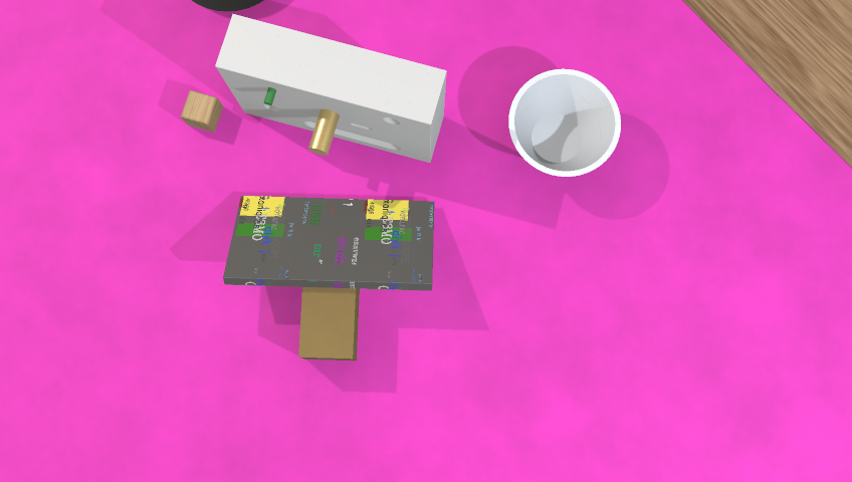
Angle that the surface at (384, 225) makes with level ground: 30 degrees
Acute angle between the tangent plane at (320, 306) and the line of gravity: 90 degrees
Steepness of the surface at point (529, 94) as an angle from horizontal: 66 degrees
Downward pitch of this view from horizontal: 80 degrees
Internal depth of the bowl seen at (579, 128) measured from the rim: 0.05 m
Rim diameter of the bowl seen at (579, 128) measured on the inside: 0.08 m
